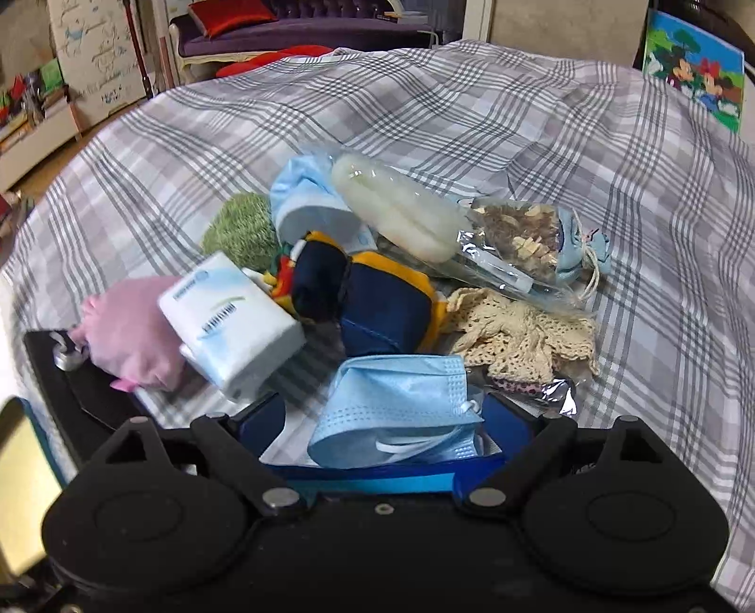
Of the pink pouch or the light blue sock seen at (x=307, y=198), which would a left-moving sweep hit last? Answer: the pink pouch
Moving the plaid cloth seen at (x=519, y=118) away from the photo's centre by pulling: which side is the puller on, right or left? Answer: right
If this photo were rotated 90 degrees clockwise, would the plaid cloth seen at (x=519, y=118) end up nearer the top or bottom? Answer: bottom
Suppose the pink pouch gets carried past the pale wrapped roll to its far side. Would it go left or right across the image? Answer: right
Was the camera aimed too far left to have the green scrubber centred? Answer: no
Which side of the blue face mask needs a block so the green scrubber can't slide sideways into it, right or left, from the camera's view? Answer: left
